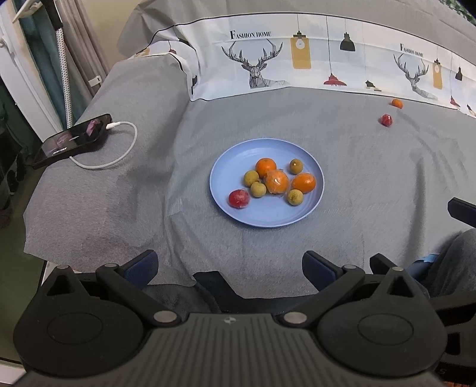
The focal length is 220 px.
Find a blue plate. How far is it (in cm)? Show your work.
Location: (238, 214)
Opposite edges: (209, 183), (324, 183)
Apparent size = 324 − 209 = 115 px
Physical size ≈ 19.8 cm
Depth = focal length × physical size ÷ apparent size = 220 × 19.8 ÷ 115 = 37.9 cm
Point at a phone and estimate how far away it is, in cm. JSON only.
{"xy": [73, 138], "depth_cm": 27.2}
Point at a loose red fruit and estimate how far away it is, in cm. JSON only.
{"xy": [386, 120], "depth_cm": 44.3}
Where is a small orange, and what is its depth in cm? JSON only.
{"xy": [396, 103], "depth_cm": 47.7}
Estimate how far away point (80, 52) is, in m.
0.545
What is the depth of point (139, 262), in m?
0.111
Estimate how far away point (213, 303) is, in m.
0.272
